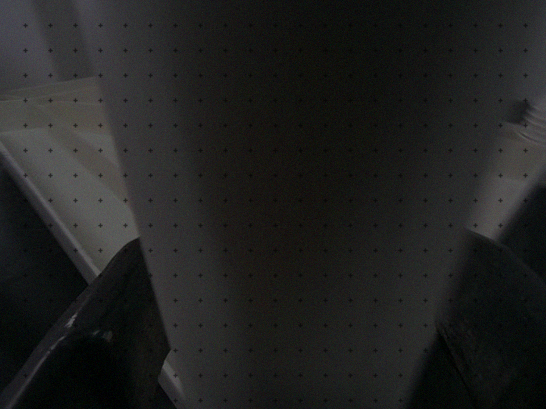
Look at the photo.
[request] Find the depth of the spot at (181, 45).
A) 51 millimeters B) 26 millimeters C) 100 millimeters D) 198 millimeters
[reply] A
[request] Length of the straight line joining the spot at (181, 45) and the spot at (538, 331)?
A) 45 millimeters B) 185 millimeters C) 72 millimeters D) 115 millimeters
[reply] C
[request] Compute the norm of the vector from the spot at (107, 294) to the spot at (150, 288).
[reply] 8 millimeters
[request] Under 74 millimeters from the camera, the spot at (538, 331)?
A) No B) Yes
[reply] B
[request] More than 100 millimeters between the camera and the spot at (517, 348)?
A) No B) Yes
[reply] A
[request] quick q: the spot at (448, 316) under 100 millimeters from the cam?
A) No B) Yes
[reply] B
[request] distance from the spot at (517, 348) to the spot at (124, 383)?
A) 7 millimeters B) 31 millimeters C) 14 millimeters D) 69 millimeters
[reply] D
